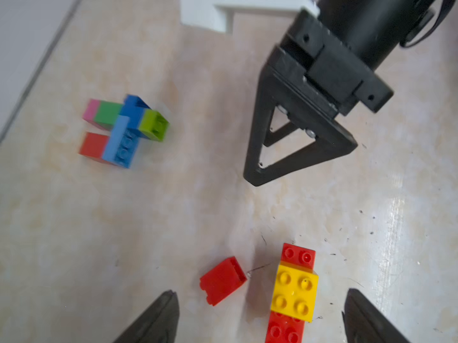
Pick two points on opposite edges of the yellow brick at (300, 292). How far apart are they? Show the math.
Actual size ≈ 3.2 cm
Opposite edges: (274, 287), (315, 296)
Size in the image = √((315 − 274)² + (296 − 287)²) = 42 px
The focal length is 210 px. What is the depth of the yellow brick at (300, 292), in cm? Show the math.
Distance = focal length × actual size / size in the image = 210 × 3.2 / 42 = 16.0 cm
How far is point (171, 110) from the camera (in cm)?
33.6
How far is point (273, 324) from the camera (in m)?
0.19
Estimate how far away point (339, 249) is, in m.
0.26
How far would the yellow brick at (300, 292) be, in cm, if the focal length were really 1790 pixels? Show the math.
Distance = focal length × actual size / size in the image = 1790 × 3.2 / 42 = 136.4 cm
